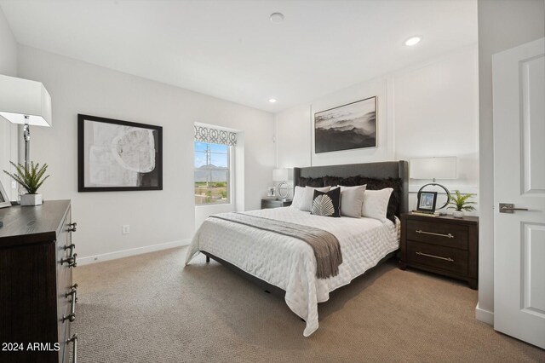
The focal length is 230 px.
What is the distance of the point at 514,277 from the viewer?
1606 mm

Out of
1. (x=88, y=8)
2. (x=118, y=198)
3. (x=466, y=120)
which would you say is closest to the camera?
(x=88, y=8)

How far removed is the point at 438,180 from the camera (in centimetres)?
300

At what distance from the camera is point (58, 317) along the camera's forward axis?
73cm

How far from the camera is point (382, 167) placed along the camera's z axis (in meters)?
3.39

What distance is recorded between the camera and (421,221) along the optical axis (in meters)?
2.72

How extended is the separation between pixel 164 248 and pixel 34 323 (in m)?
3.35

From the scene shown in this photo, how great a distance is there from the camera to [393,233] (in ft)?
9.64

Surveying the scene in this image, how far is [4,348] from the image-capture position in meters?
0.62

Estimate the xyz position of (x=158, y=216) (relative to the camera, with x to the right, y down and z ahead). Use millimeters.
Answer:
(-1820, 566, 3730)

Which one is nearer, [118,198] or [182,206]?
[118,198]

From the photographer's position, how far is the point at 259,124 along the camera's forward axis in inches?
202

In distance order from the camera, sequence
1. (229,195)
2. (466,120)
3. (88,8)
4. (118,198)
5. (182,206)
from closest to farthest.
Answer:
(88,8)
(466,120)
(118,198)
(182,206)
(229,195)

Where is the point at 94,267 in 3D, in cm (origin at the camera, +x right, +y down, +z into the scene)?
(-226, 110, 296)

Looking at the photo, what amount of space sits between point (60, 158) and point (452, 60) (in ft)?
16.5

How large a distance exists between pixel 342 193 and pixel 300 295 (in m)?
1.72

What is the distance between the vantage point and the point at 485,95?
1814 mm

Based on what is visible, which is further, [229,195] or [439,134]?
[229,195]

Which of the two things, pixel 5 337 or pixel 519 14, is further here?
pixel 519 14

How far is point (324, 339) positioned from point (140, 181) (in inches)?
127

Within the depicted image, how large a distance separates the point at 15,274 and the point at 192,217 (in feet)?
11.7

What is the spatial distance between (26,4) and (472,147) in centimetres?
474

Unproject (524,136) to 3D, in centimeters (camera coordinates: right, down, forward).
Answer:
(170, -30, 157)
